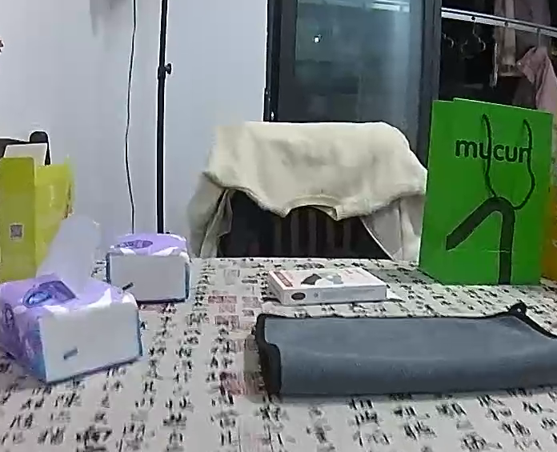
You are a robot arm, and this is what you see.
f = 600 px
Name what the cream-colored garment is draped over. a chair
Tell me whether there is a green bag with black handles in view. Yes, there is a green bag with black handles.
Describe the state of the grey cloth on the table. folded
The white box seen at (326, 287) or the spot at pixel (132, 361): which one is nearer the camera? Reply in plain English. Of the white box seen at (326, 287) and the spot at pixel (132, 361), the shallower in depth is the spot at pixel (132, 361).
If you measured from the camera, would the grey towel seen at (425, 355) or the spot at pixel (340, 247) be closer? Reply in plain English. Between the grey towel seen at (425, 355) and the spot at pixel (340, 247), the lens is nearest to the grey towel seen at (425, 355).
